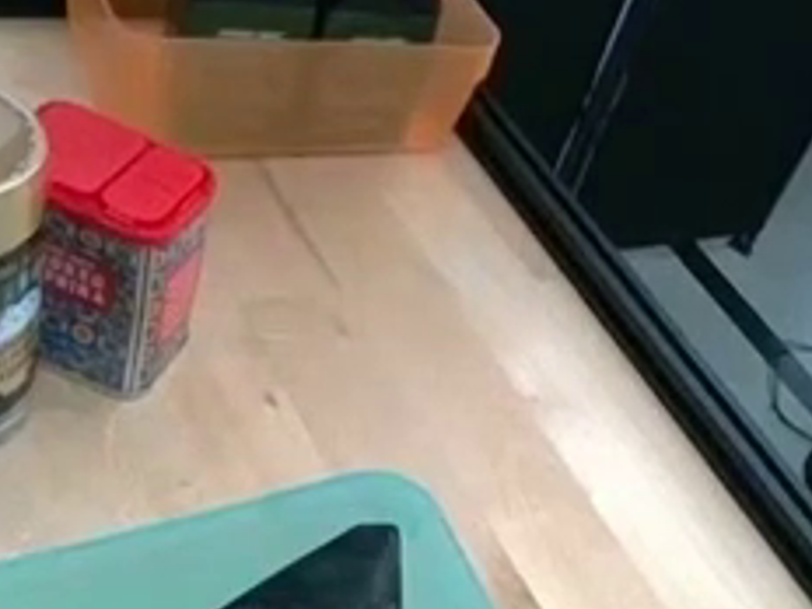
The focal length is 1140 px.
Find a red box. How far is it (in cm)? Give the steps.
Position in the image: (127, 187)
Opposite edges: (127, 127), (127, 397)
Size in pixels = 397 - 127 = 270 px
True size ~ 9.5 cm
Depth = focal length * true size / size in pixels = 1140 * 9.5 / 270 = 40.1 cm
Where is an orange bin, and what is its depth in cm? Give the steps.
Position in the image: (229, 96)
Opposite edges: (70, 12), (492, 55)
Size in pixels = sqrt((492 - 70)**2 + (55 - 12)**2) = 424 px
True size ~ 18.7 cm
Depth = focal length * true size / size in pixels = 1140 * 18.7 / 424 = 50.3 cm
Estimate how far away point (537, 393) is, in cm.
48.6
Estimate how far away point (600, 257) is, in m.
0.54
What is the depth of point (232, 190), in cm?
51.2
